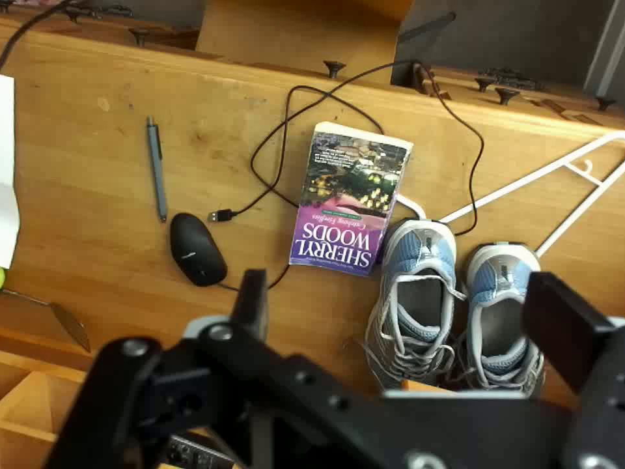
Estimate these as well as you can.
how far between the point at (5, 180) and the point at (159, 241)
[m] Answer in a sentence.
Measured in 3D, the distance from the point at (5, 180) to the point at (159, 241) is 0.224 metres.

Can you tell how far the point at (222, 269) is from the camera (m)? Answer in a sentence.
The point at (222, 269) has a depth from the camera of 0.641 metres.

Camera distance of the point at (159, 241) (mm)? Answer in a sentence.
From the lens, the point at (159, 241) is about 659 millimetres away.

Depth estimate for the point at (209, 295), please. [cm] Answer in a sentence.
Looking through the camera, the point at (209, 295) is about 68.2 centimetres away.

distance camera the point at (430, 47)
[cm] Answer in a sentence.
Along the camera's viewing axis, the point at (430, 47) is 118.7 centimetres out.

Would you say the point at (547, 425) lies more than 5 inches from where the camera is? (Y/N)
N

